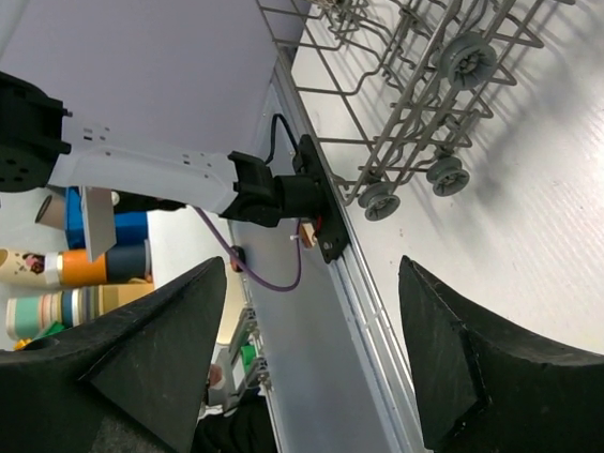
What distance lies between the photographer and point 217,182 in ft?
1.599

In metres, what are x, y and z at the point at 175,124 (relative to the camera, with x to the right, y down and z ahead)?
(-0.246, -0.198, 0.826)

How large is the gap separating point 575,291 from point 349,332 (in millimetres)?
340

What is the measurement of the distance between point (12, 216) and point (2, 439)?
107.71 inches

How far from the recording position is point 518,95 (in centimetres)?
29.7

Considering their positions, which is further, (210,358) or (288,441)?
(288,441)

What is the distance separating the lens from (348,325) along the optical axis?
1.850 feet

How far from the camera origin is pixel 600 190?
0.248 meters

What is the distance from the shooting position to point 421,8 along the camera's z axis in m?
0.387

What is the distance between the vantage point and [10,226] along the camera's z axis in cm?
231.3

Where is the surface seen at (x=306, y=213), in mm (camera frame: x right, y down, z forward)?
(7, -18, 597)

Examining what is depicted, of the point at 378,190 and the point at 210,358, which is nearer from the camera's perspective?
the point at 210,358

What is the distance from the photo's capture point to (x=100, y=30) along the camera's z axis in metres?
0.633

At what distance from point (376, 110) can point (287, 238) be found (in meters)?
0.354

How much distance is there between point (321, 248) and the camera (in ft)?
2.006

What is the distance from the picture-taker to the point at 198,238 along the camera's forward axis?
1688 mm

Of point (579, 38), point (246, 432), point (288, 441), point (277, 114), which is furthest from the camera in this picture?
point (246, 432)

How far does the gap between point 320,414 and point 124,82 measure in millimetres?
638

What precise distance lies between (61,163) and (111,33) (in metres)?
0.352

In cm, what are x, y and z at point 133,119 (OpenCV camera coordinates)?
(-31.2, -19.8, 78.8)

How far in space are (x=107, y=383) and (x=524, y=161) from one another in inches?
12.08

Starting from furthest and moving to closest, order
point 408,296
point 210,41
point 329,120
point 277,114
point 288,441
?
1. point 288,441
2. point 277,114
3. point 210,41
4. point 329,120
5. point 408,296

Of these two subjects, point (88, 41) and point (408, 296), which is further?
point (88, 41)
